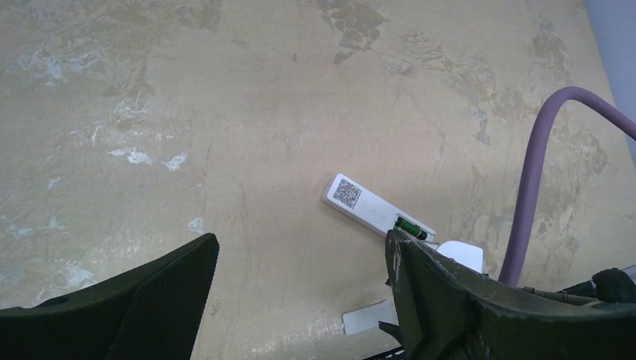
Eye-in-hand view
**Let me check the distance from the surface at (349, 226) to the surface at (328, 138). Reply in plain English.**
The distance is about 110 millimetres.

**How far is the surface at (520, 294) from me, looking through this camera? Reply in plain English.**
Close to 78 millimetres.

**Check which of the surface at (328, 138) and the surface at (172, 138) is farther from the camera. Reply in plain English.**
That's the surface at (328, 138).

